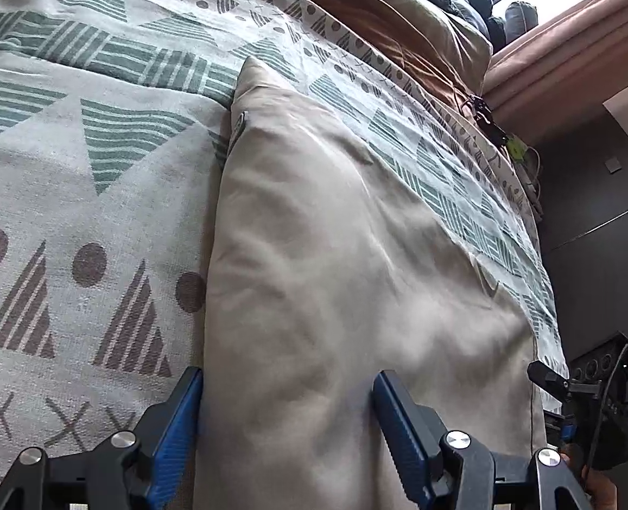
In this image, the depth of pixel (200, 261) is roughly 145 mm.
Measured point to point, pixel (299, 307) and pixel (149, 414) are 61 mm apart.
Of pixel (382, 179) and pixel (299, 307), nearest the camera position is pixel (299, 307).
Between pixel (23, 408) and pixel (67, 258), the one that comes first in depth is pixel (23, 408).
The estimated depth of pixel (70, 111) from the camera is 135 mm.
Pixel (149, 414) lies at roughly 80 mm from the camera.
